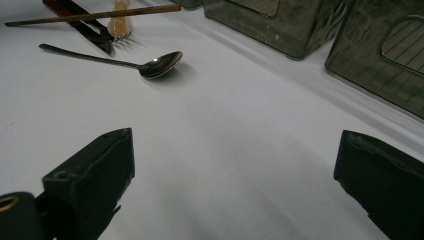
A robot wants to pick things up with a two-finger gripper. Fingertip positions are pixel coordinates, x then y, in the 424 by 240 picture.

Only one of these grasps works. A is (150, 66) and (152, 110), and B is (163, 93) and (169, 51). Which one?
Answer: B

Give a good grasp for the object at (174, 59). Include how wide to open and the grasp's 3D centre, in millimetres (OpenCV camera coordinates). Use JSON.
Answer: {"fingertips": [[160, 53], [162, 91]], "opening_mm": 60, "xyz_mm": [-48, -47, 207]}

